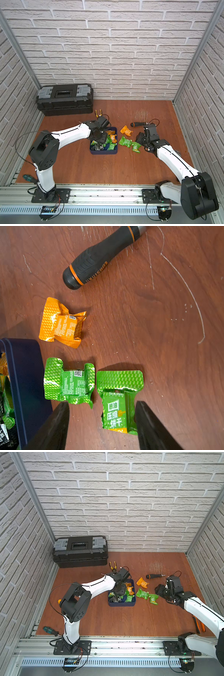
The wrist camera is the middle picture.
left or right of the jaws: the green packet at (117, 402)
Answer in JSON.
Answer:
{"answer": "right"}
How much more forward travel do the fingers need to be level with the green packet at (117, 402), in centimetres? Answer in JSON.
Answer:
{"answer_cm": 4.6}
